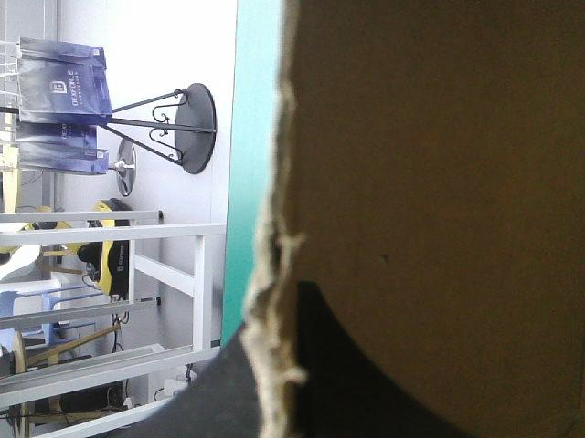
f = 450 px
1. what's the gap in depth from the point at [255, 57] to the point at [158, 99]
Approx. 2.22 m.
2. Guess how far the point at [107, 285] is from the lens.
Approx. 3.10 m.
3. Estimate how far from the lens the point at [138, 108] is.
Approx. 2.97 m.
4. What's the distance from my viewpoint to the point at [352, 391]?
Approx. 0.07 m.
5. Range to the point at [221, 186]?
Approx. 2.24 m.
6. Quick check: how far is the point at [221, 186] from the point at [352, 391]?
Approx. 2.20 m.
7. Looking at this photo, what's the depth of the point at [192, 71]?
Approx. 2.44 m.
